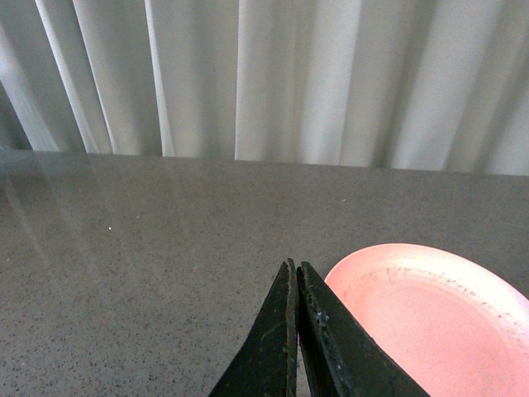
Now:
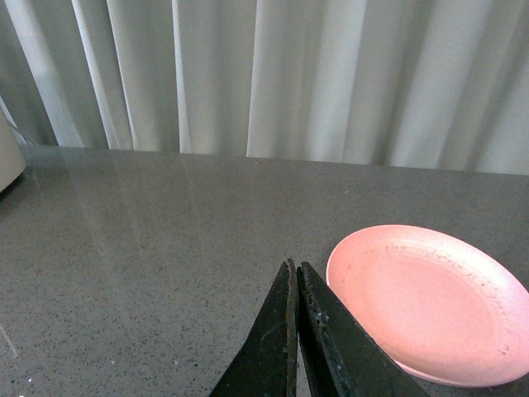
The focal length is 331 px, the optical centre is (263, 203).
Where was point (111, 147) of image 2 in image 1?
[88, 151]
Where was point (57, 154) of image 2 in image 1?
[31, 159]
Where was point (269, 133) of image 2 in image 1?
[258, 134]
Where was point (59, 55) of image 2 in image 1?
[24, 51]
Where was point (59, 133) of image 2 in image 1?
[31, 136]
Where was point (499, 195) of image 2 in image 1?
[513, 201]
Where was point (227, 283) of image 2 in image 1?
[205, 317]
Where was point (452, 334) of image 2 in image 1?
[466, 383]
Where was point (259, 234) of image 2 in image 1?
[244, 254]
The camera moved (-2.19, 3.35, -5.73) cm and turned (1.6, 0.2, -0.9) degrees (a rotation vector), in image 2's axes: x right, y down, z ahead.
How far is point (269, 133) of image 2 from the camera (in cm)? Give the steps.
Match in image 1: (258, 134)
Lens distortion: small
Corrected for the turn = (258, 134) rotated by (-1.6, -0.2, 0.9) degrees = (258, 144)
Parallax in x = 258 − 269 = -11 px
Pixels from centre = 258 − 263 = -5 px
Depth = (focal length × move right − pixels from centre × move ahead) ÷ parallax = (331 × (-2.19) − (-5) × (-5.73)) ÷ (-11) = (-724.89 − 28.65) ÷ (-11) = -753.54 ÷ (-11) = 68.5 cm
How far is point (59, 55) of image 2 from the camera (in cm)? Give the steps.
Match in image 1: (24, 51)
Lens distortion: small
Corrected for the turn = (24, 51) rotated by (-1.6, -0.2, 0.9) degrees = (28, 58)
Parallax in x = 28 − 59 = -31 px
Pixels from centre = 28 − 263 = -235 px
Depth = (focal length × move right − pixels from centre × move ahead) ÷ parallax = (331 × (-2.19) − (-235) × (-5.73)) ÷ (-31) = (-724.89 − 1346.55) ÷ (-31) = -2071.44 ÷ (-31) = 66.8 cm
